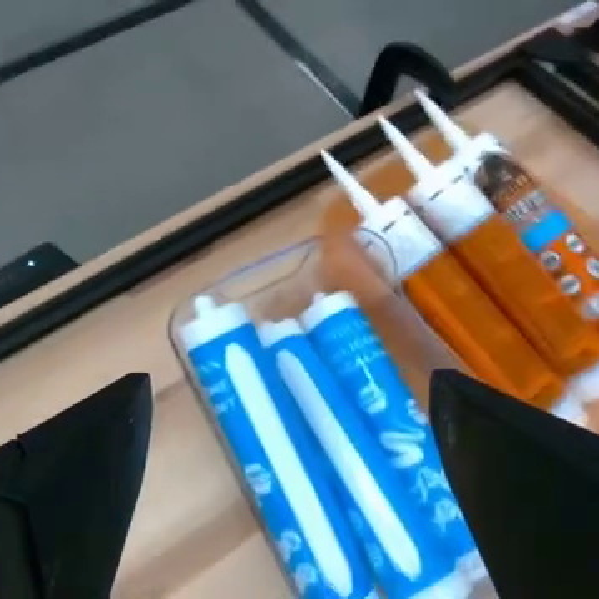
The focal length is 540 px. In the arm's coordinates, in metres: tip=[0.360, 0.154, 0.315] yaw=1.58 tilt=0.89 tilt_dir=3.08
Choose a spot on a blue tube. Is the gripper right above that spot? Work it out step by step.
Blue tube: pixel (262, 423)
Spot straight below the gripper: (224, 560)
Error right in the image ≈ 0.018 m
Error up in the image ≈ 0.068 m
Image right, in the arm's axes = (cos(yaw), sin(yaw)) = (cos(1.58), sin(1.58)) = (-0.009, 1.000)
Image up, in the arm's axes = (-sin(yaw), cos(yaw)) = (-1.000, -0.009)
Move = error right × image right + error up × image up = 0.018 × (-0.009, 1.000) + 0.068 × (-1.000, -0.009) = (-0.068, 0.017) m
Target = tip + move = (0.360, 0.154) + (-0.068, 0.017) = (0.292, 0.171) m
Distance to move = √((-0.068)² + 0.017²) = 0.070 m
Lined up (within 0.02 m)? 0.070 ≥ 0.02, so no
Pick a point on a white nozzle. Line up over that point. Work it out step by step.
White nozzle: pixel (458, 138)
Spot straight below the gripper: (224, 560)
Error right in the image ≈ 0.193 m
Error up in the image ≈ 0.323 m
Image right, in the arm's axes = (cos(yaw), sin(yaw)) = (cos(1.58), sin(1.58)) = (-0.009, 1.000)
Image up, in the arm's axes = (-sin(yaw), cos(yaw)) = (-1.000, -0.009)
Move = error right × image right + error up × image up = 0.193 × (-0.009, 1.000) + 0.323 × (-1.000, -0.009) = (-0.325, 0.190) m
Target = tip + move = (0.360, 0.154) + (-0.325, 0.190) = (0.035, 0.344) m
Distance to move = √((-0.325)² + 0.190²) = 0.376 m
Already lined up (within 0.02 m)? 0.376 ≥ 0.02, so no
